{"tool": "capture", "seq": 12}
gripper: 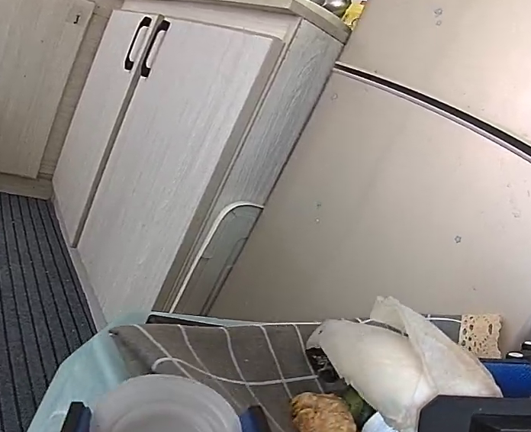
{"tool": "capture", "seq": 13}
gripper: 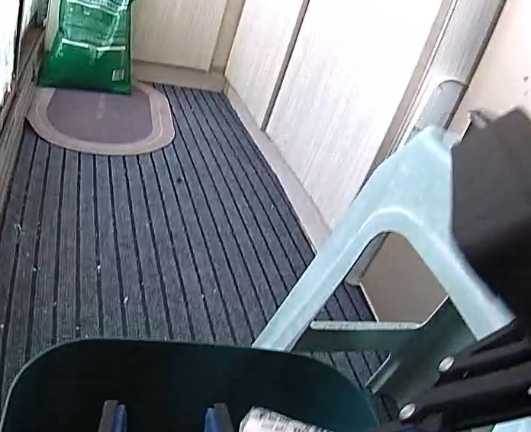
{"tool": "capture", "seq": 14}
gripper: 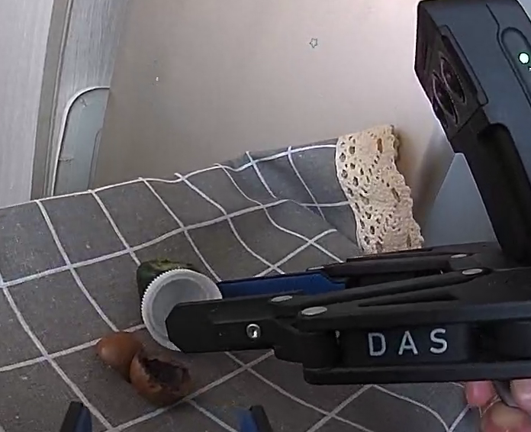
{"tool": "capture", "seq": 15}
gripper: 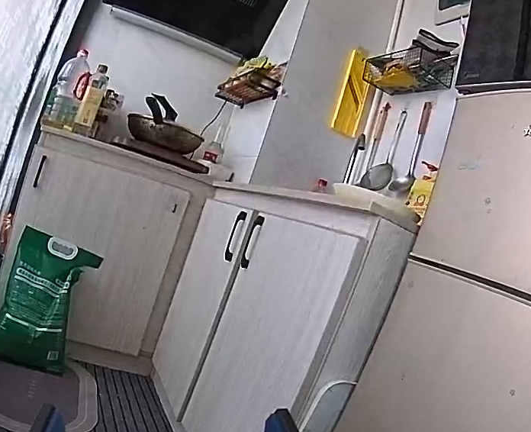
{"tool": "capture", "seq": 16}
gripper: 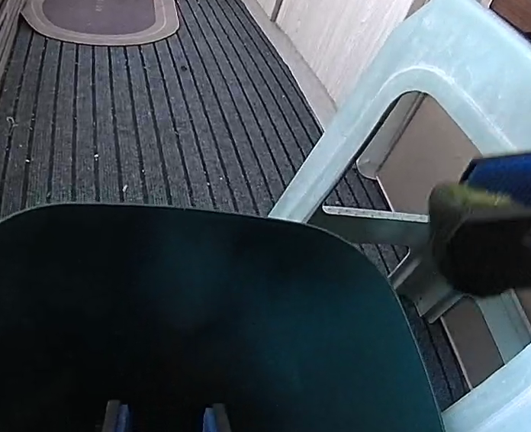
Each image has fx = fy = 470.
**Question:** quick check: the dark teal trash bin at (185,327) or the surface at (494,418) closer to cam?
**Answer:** the surface at (494,418)

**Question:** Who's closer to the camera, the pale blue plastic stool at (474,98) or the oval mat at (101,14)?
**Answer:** the pale blue plastic stool

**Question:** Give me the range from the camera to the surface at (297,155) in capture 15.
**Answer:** about 170.0 cm

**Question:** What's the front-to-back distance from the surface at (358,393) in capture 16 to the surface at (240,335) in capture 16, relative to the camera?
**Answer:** about 5.3 cm

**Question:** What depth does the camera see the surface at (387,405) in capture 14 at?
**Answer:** about 16.8 cm

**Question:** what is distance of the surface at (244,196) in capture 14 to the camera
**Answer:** about 29.3 cm

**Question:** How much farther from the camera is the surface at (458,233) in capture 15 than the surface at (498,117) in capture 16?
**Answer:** 46.1 cm

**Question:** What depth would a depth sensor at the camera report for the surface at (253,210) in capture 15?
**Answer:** about 117.6 cm

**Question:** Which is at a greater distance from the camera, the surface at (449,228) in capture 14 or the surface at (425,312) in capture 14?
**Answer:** the surface at (449,228) in capture 14

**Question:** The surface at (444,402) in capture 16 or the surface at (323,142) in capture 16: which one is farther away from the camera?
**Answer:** the surface at (444,402) in capture 16

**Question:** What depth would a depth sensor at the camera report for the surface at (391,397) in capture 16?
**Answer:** about 23.1 cm

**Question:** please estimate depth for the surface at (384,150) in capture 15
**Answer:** about 167.9 cm

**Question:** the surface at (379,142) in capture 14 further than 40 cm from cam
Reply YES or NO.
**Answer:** NO

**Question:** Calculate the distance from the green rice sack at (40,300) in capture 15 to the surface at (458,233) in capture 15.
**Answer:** about 116.0 cm

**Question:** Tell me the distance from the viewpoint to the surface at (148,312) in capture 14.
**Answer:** about 16.7 cm

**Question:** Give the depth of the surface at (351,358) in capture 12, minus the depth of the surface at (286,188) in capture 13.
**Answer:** -94.1 cm

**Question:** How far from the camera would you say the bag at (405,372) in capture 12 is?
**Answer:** about 14.4 cm

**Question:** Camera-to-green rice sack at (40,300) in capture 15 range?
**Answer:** about 127.2 cm

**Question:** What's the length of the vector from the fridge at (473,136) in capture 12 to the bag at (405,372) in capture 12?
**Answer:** about 37.1 cm

